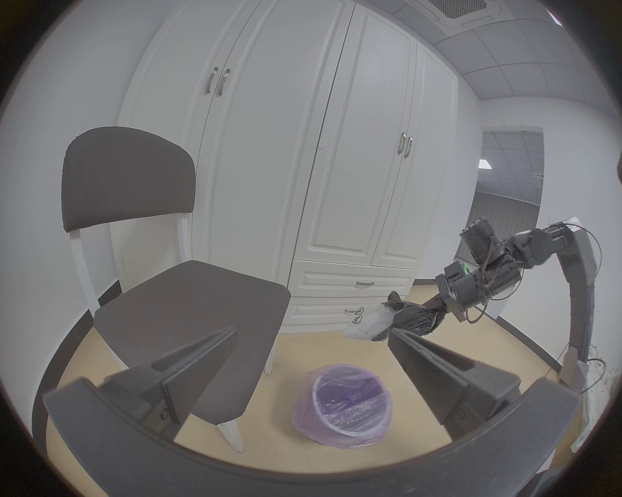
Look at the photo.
Distance of the surface at x=439, y=195 from the lens? A rough figure will do. Don't use digits.

Seventy-nine centimetres

Distance of the surface at x=186, y=175 from the lens? A rough figure will do. Don't use digits.

Forty-one centimetres

Distance of the surface at x=293, y=382 from the lens? A rough figure will do. Don't use digits.

Fifty-eight centimetres

Distance of the surface at x=206, y=325 from the lens? A rough figure will do. Don't use digits.

Twenty-seven centimetres

